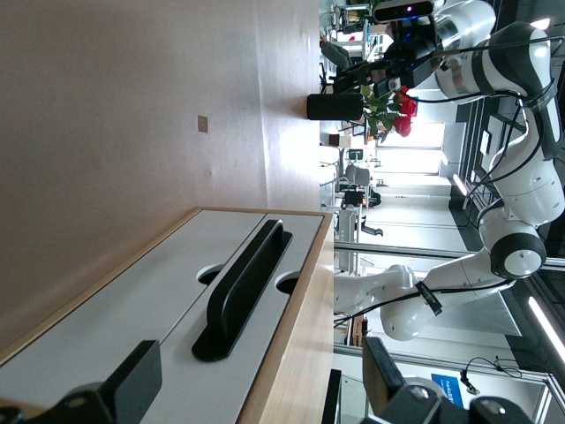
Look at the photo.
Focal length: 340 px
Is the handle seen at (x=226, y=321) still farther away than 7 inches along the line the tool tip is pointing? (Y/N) N
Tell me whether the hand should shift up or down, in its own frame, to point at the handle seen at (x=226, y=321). down
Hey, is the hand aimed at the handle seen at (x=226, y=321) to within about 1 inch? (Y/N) N
